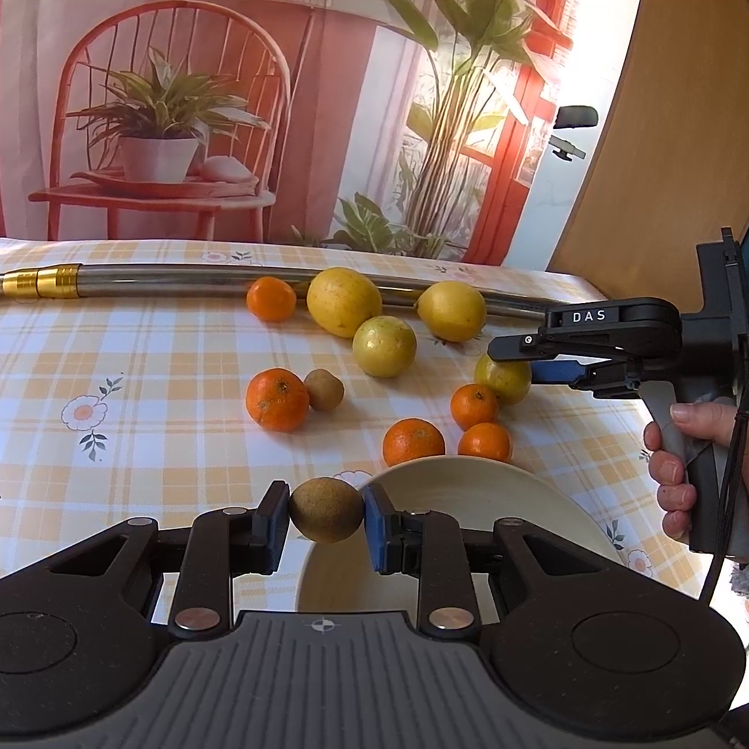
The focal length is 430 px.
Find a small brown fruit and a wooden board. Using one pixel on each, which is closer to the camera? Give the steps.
Small brown fruit: pixel (326, 508), depth ≈ 13.0 cm
Wooden board: pixel (663, 196), depth ≈ 50.0 cm
Depths: 13.0 < 50.0
Closer: small brown fruit
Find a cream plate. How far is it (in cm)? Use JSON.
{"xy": [477, 490], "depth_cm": 23.9}
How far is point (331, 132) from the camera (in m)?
0.643
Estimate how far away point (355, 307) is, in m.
0.322
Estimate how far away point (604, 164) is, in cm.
54.6
